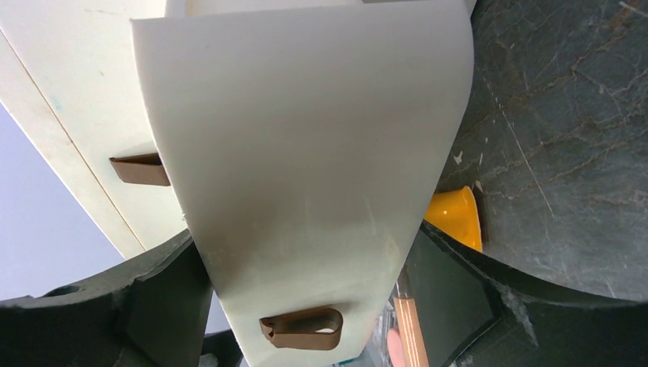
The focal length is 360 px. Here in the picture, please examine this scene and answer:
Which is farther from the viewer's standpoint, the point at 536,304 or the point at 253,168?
the point at 253,168

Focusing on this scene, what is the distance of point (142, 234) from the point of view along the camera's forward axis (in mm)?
277

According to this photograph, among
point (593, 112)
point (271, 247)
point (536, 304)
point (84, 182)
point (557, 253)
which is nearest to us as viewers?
point (536, 304)

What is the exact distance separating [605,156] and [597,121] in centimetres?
1.5

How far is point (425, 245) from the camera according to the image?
11.9 cm

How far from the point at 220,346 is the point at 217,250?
39.8 centimetres

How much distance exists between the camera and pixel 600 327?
4.8 cm

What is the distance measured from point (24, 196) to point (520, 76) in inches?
32.27

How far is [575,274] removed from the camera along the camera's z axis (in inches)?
6.68

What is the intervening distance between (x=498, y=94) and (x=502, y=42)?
2.7cm

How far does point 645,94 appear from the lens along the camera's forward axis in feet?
0.428

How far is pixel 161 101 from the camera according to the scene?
68 millimetres

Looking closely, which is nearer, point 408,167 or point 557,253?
point 408,167

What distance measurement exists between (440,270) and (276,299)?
0.199ft

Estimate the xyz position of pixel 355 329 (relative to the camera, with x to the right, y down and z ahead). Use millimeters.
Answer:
(15, 68, 168)

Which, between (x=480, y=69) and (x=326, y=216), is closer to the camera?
(x=326, y=216)

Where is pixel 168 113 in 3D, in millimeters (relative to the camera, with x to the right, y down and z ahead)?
(-30, -14, 69)

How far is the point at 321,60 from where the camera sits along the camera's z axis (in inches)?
2.81

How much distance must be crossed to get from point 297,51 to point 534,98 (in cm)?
15.3

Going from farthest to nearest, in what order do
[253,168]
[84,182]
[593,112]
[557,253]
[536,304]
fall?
[84,182], [557,253], [593,112], [253,168], [536,304]

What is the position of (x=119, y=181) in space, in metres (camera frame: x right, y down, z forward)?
(-0.138, -0.001, 0.238)

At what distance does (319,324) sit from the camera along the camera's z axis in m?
0.144

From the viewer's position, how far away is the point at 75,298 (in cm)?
6.3
